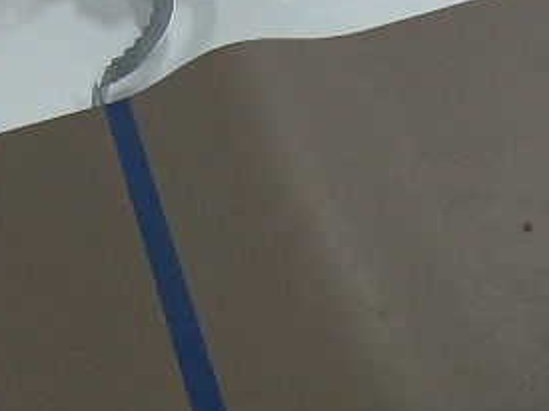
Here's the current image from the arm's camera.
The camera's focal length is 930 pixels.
Prompt: Distance from camera to the point at (18, 40): does it exceed 100 cm? Answer yes or no.
Response: No.

Prompt: What depth would a depth sensor at the camera report for the point at (176, 212)?
Response: 33.5 cm.

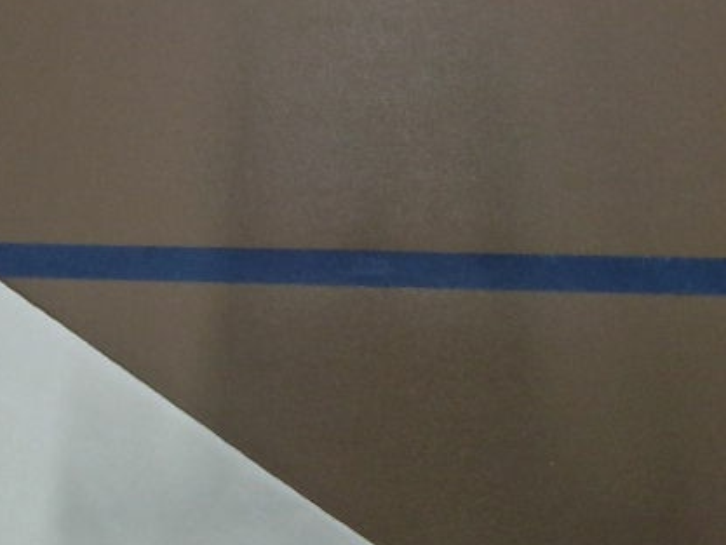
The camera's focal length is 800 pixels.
Prompt: Distance from camera to the point at (302, 364): does it exceed 9 cm? Answer yes or no.
Response: Yes.

Prompt: What depth would a depth sensor at the camera report for the point at (631, 497)?
Response: 19.7 cm.

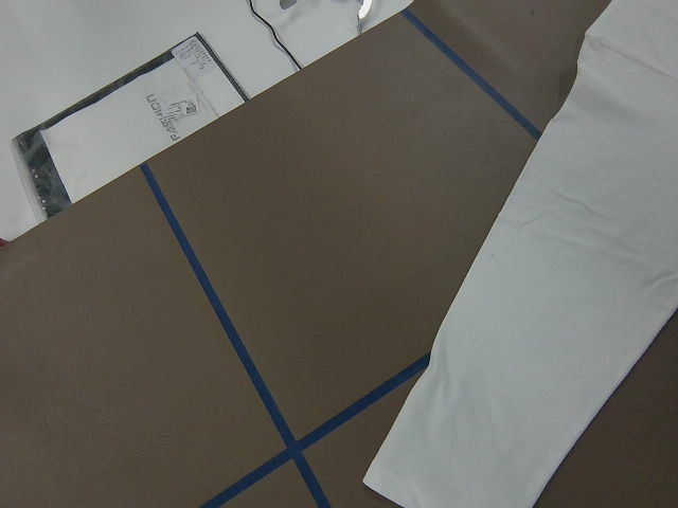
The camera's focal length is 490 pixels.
Prompt: Distance from camera to the point at (150, 357): does it exceed 100 cm? Answer yes or no.
Response: No.

Prompt: What depth would a depth sensor at the camera report for the point at (492, 387)?
Response: 45.3 cm.

